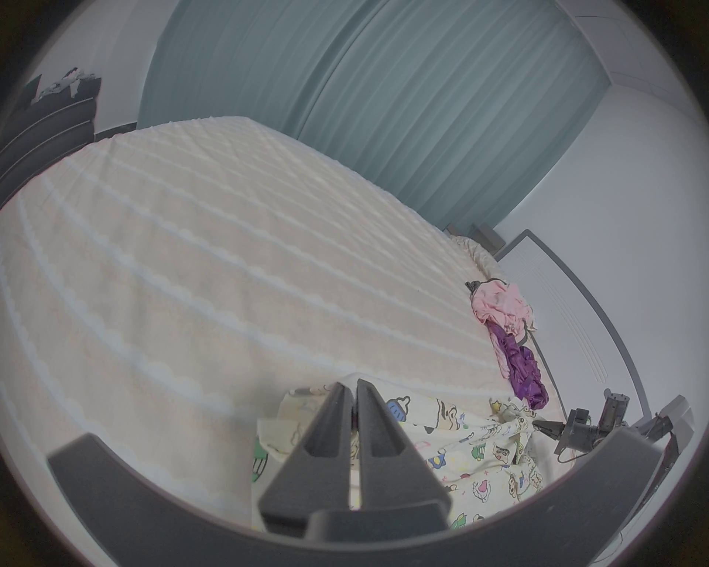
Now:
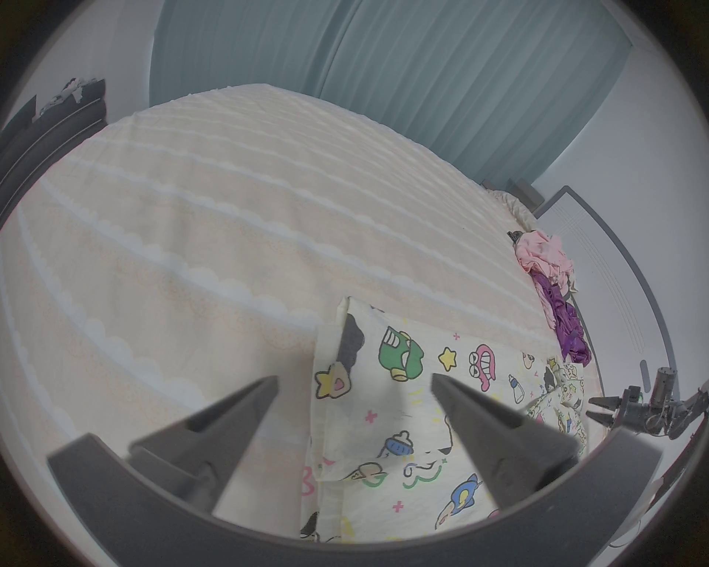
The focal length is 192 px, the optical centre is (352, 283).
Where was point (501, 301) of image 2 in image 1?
[449, 365]
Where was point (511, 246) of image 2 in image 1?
[468, 297]
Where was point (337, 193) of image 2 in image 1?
[290, 270]
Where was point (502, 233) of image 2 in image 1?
[459, 285]
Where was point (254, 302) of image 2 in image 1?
[205, 398]
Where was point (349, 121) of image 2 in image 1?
[320, 170]
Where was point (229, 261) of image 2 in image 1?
[182, 357]
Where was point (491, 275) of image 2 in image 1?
[441, 340]
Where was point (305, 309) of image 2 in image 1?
[251, 405]
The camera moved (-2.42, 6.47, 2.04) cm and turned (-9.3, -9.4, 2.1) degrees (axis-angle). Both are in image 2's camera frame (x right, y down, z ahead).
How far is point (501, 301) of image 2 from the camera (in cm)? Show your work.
In image 1: (449, 365)
Lens distortion: too large to triangulate
Estimated depth ≈ 28.5 cm
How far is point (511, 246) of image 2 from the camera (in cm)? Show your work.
In image 1: (468, 297)
Lens distortion: too large to triangulate
Estimated depth ≈ 52.8 cm
